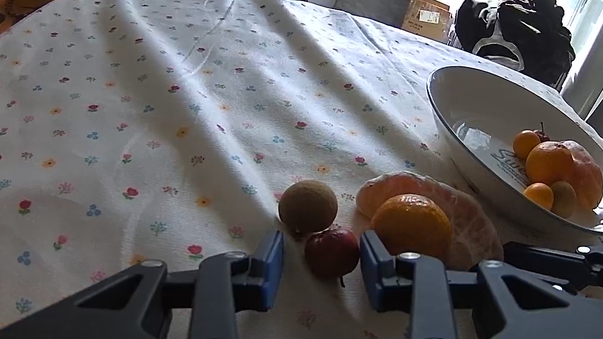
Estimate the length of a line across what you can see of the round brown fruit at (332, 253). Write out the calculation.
Real span ≈ 2.1 cm
Edge pixels: (322, 231), (342, 276)
Apparent span = √((342 − 322)² + (276 − 231)²) = 49 px
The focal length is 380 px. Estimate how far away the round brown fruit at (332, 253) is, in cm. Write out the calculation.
Distance = focal length × real span ÷ apparent span = 380 × 2.1 ÷ 49 = 16.3 cm
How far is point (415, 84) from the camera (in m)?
0.363
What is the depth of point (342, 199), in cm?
20.8
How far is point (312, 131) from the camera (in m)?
0.247
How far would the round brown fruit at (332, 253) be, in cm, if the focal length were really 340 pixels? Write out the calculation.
Distance = focal length × real span ÷ apparent span = 340 × 2.1 ÷ 49 = 14.6 cm
